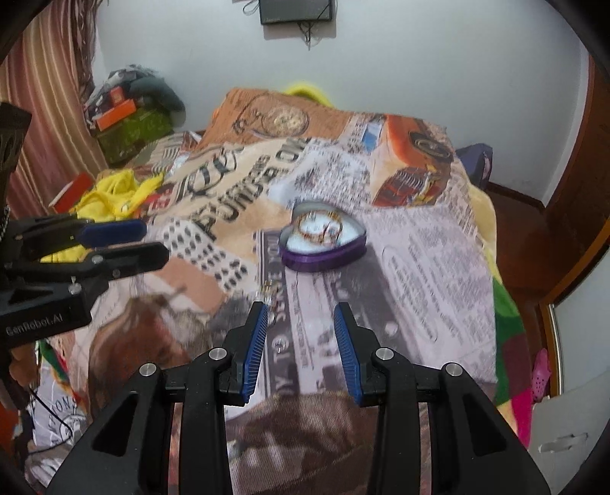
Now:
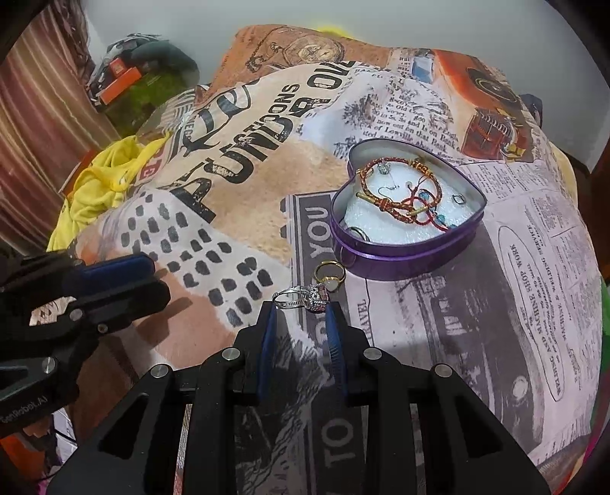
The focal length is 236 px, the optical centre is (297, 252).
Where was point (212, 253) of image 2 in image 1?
[215, 256]
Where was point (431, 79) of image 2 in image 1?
[376, 144]
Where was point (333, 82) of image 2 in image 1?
[292, 156]
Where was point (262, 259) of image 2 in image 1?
[242, 261]
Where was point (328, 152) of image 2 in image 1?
[282, 207]
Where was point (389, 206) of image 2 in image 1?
[310, 236]
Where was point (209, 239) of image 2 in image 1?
[213, 250]
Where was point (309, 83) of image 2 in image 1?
[276, 156]
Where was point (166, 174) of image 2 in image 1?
[182, 210]
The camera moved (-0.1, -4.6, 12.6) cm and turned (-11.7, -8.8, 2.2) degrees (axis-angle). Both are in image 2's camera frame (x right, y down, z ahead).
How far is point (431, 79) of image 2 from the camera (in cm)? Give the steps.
Same point in image 1: (376, 144)
Lens distortion: too large to triangulate
Estimated depth: about 33.1 cm
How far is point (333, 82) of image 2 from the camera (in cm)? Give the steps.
Same point in image 1: (292, 156)
Lens distortion: too large to triangulate
Estimated depth: about 22.0 cm
